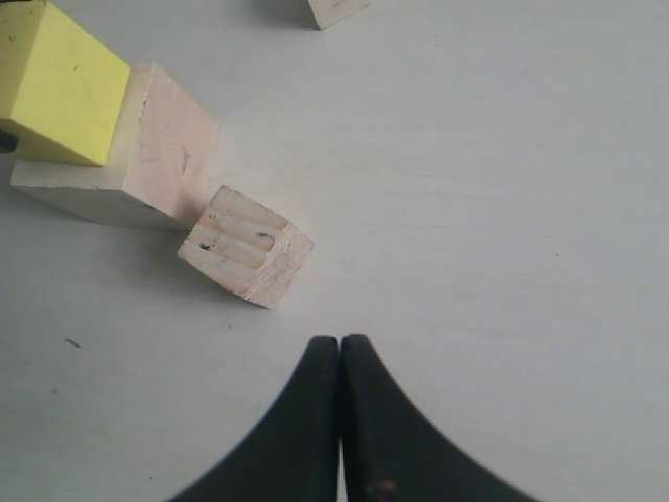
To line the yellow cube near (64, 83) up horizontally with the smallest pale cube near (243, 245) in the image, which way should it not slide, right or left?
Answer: Left
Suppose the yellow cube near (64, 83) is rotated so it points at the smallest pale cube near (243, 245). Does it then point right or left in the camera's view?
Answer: Right
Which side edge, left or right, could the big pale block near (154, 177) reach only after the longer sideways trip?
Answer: Right
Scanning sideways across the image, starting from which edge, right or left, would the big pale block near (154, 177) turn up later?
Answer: Right
